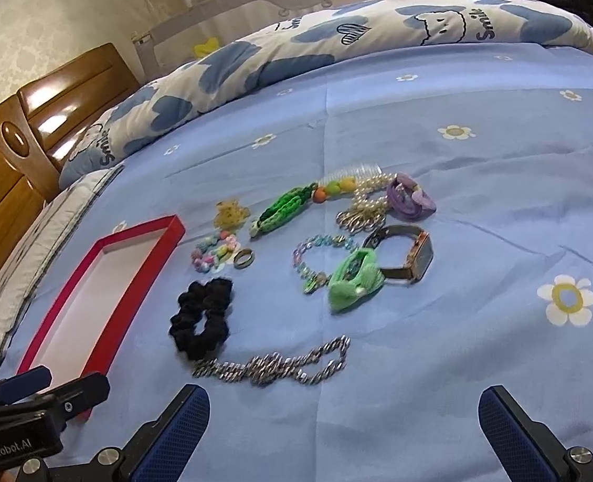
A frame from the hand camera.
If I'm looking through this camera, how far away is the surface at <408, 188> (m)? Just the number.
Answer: 0.296
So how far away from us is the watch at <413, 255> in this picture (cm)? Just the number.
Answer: 22.4
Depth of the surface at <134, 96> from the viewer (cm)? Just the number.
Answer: 101.9
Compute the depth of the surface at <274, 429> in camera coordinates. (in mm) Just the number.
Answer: 175
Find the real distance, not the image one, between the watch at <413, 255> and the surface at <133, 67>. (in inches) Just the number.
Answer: 79.7
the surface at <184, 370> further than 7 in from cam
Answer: Yep
